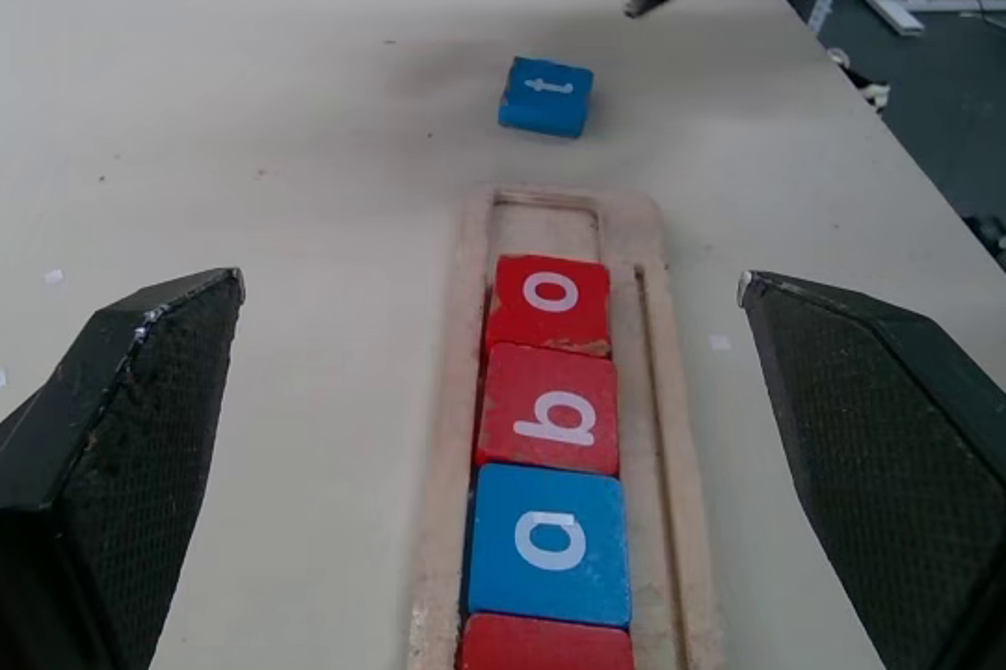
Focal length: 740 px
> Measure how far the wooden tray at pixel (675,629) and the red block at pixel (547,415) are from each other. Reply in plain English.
0.048 m or so.
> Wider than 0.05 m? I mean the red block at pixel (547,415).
No.
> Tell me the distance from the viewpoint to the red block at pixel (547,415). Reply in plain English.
0.164 m.
